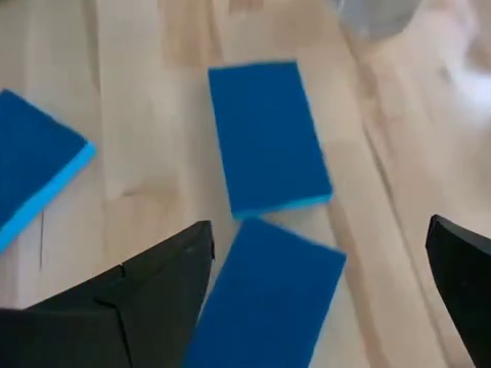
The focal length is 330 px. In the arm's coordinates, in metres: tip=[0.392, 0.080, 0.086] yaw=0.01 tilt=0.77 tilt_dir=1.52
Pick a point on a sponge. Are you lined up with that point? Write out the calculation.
Sponge: at (267, 301)
Spot straight below the gripper: (305, 274)
Error right in the image ~ -0.021 m
Error up in the image ~ -0.014 m
Image right, in the arm's axes = (cos(yaw), sin(yaw)) = (cos(0.01), sin(0.01)) = (1.000, 0.010)
Image up, in the arm's axes = (-sin(yaw), cos(yaw)) = (-0.010, 1.000)
Move = error right * image right + error up * image up = -0.021 * (1.000, 0.010) + (-0.014) * (-0.010, 1.000) = (-0.021, -0.014) m
Goal = tip + move = (0.392, 0.080) + (-0.021, -0.014) = (0.371, 0.066) m
Distance to move = sqrt((-0.021)**2 + (-0.014)**2) = 0.025 m
Lined up (within 0.02 m)? 0.025 >= 0.02, so no
